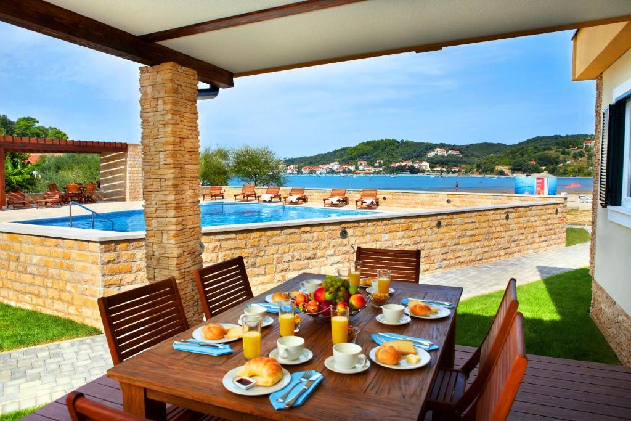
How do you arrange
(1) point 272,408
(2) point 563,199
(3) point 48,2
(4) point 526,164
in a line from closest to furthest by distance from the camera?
(1) point 272,408 → (3) point 48,2 → (2) point 563,199 → (4) point 526,164

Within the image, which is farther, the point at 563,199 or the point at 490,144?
the point at 490,144

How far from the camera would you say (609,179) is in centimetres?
404

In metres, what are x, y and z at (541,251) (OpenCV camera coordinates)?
(4.98, 0.90, 9.36)

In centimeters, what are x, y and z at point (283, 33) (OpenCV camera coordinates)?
(-26, -143, 342)

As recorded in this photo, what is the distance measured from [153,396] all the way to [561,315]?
16.0 feet

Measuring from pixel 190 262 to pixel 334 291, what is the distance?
8.08 feet

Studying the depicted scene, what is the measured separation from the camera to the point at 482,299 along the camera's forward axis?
548 centimetres

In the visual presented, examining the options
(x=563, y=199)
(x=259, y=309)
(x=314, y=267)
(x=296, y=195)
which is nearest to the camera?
(x=259, y=309)

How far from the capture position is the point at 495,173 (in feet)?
124

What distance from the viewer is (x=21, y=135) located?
38.1 metres

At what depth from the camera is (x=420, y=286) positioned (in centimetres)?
301

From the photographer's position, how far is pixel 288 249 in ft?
18.7

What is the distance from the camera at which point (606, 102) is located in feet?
14.7

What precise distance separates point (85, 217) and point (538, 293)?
12.8 m

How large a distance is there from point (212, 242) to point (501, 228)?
576cm

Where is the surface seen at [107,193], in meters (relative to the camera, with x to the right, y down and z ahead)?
(-8.77, -0.70, 17.91)

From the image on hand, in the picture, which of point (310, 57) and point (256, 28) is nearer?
point (256, 28)

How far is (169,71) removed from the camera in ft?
12.6

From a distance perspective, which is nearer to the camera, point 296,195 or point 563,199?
point 563,199

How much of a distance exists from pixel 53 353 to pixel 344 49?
3897 millimetres

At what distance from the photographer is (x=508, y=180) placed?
6419cm

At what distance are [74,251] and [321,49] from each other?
338 centimetres
